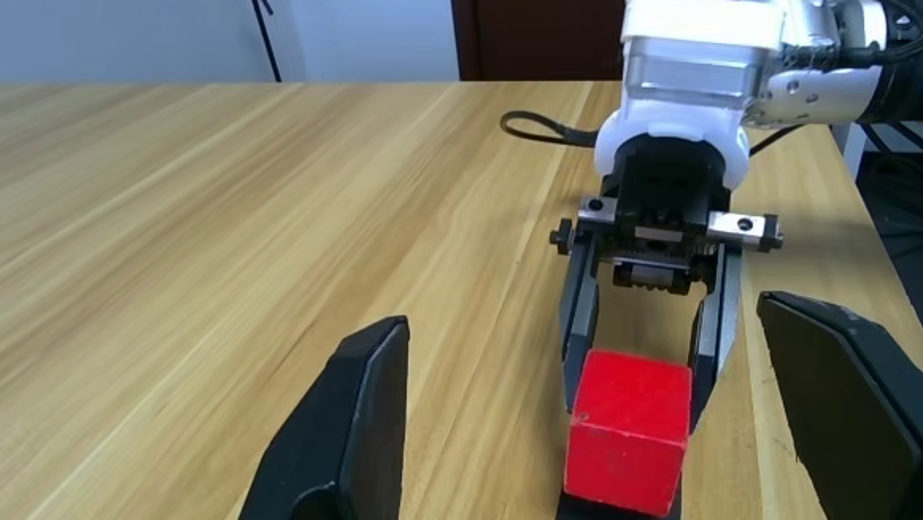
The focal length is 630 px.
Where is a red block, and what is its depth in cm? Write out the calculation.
Location: (633, 401)
Edges: (614, 505), (643, 359)
Apparent span = sqrt((643 - 614)^2 + (505 - 359)^2) = 149 px
Physical span: about 5.6 cm
Distance from the camera = focal length * physical span / apparent span = 630 * 5.6 / 149 = 23.7 cm
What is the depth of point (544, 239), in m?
0.436
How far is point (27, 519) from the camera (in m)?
0.269
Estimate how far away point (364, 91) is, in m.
0.734
